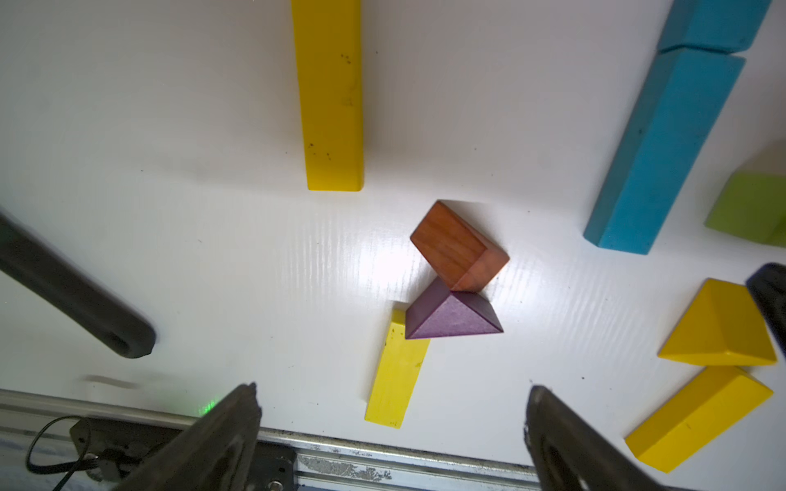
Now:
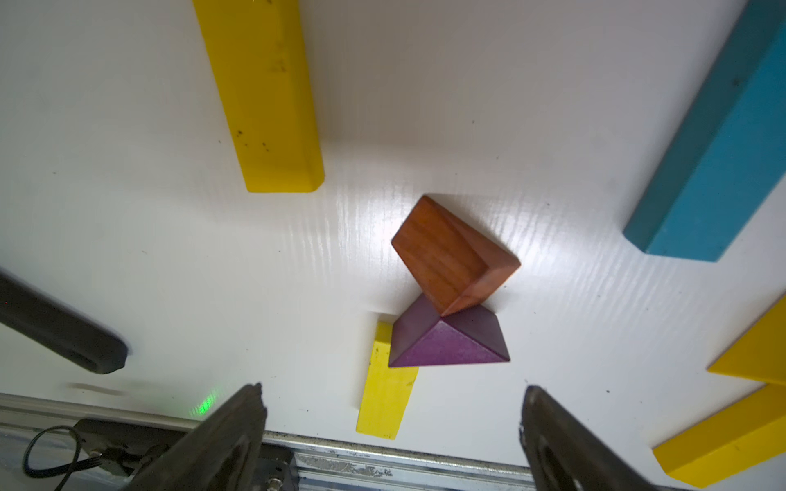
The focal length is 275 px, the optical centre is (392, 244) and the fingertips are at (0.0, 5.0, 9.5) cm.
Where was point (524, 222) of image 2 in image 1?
[511, 225]
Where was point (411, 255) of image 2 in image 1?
[427, 246]
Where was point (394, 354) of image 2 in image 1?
[410, 327]
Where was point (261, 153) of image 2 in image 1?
[325, 160]
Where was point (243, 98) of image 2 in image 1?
[318, 121]
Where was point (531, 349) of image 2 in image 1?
[520, 336]
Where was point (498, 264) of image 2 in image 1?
[494, 250]
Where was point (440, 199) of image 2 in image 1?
[449, 204]
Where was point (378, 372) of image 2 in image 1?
[391, 353]
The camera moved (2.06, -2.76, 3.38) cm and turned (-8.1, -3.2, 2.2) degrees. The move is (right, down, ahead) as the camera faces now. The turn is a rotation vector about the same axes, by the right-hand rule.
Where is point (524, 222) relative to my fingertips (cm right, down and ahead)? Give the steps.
Same point in image 1: (511, 225)
Lens distortion: small
With the camera's turn undone = (511, 225) rotated by (8.1, 3.2, -2.2) degrees = (531, 179)
Shift in y = 179 − 222 = -43 px
Pixels from centre = 179 − 244 = -65 px
Depth = (focal length × move down − pixels from centre × move ahead) / shift = (275 × (-2.76) − (-65) × 3.38) / (-43) = (-759 − (-219.7)) / (-43) = -539.3 / (-43) = 12.5 cm
Right of the camera = (x − centre x) × depth / focal length = (524 − 392) × 12.5 / 275 = 6.0 cm
Down from the camera = (y − centre y) × depth / focal length = (222 − 244) × 12.5 / 275 = -1.0 cm
Offset = (right, down, depth) − fingertips = (6.0, -1.0, 12.5) − (0.0, 5.0, 9.5) = (6.0, -6.0, 3.0) cm
Between the fingers? no
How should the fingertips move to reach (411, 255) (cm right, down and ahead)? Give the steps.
Same point in image 1: (427, 246)
Lens distortion: small
With the camera's turn undone = (427, 246) rotated by (8.1, 3.2, -2.2) degrees = (442, 205)
Shift in y = 205 − 255 = -50 px
Pixels from centre = 205 − 244 = -39 px
Depth = (focal length × move down − pixels from centre × move ahead) / shift = (275 × (-2.76) − (-39) × 3.38) / (-50) = (-759 − (-131.82)) / (-50) = -627.18 / (-50) = 12.5 cm
Right of the camera = (x − centre x) × depth / focal length = (411 − 392) × 12.5 / 275 = 0.9 cm
Down from the camera = (y − centre y) × depth / focal length = (255 − 244) × 12.5 / 275 = 0.5 cm
Offset = (right, down, depth) − fingertips = (0.9, 0.5, 12.5) − (0.0, 5.0, 9.5) = (0.9, -4.5, 3.0) cm
Between the fingers? no
